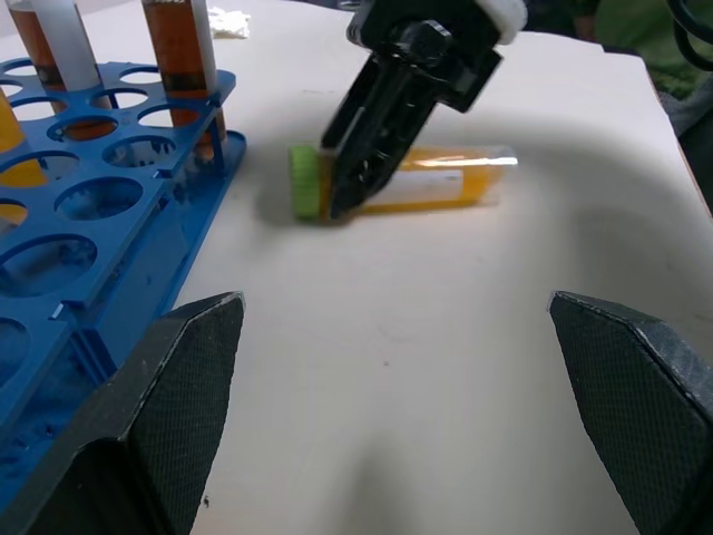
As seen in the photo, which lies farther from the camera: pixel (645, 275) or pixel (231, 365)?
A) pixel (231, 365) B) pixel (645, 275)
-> B)
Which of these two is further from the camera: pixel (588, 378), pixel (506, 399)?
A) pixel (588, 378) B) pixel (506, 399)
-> B)
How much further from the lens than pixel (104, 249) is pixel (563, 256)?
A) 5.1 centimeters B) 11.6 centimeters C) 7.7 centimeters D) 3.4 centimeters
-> C)
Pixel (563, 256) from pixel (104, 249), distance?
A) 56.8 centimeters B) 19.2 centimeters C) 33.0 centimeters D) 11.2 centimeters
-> B)
